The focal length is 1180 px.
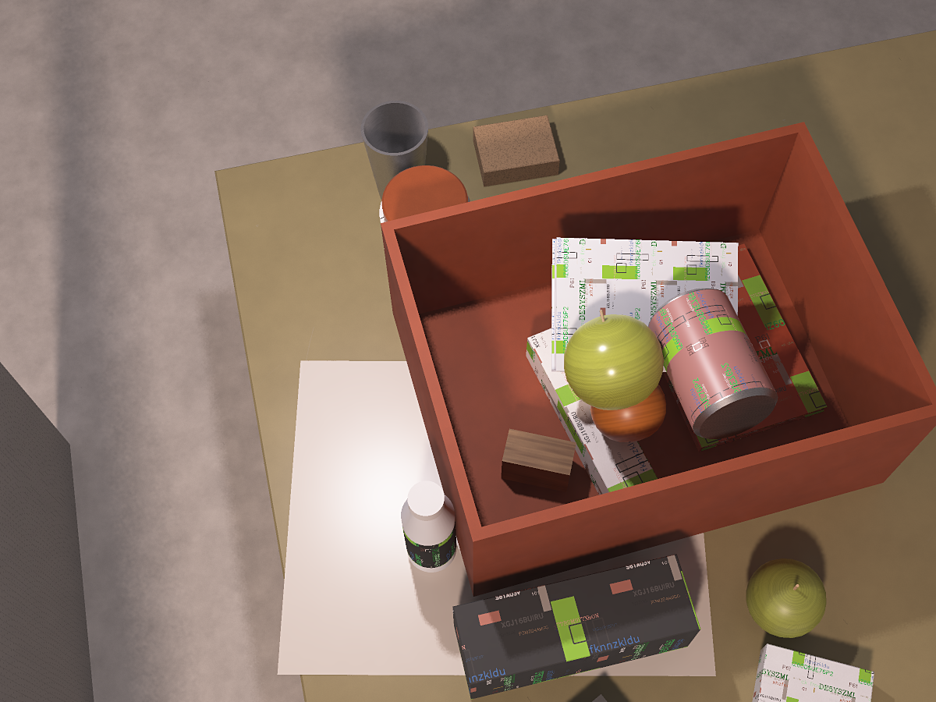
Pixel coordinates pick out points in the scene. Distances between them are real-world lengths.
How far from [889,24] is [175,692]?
167.1 cm

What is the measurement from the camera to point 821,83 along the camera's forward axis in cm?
131.2

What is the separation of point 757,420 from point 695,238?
0.281 metres

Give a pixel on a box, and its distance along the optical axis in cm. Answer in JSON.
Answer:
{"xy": [515, 150], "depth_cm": 124.2}

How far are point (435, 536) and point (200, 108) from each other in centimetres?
131.9

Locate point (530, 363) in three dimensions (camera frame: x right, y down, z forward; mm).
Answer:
(61, 13, 1160)

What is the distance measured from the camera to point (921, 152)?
50.03 inches

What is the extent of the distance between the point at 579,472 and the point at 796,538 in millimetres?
207

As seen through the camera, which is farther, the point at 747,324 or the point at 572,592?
the point at 747,324

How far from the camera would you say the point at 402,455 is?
112.1 cm

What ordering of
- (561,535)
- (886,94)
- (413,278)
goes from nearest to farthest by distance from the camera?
(561,535)
(413,278)
(886,94)

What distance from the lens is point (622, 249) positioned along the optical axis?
1.040 meters

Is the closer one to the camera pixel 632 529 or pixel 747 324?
pixel 632 529

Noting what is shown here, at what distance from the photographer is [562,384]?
3.625 feet

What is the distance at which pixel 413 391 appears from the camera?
1.150 metres

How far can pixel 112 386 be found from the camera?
184.3cm

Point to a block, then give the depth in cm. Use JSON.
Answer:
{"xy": [537, 460], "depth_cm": 106.6}

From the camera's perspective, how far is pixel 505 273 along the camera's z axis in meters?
1.159

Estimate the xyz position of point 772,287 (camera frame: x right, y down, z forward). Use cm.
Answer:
(30.9, -6.5, 119.5)
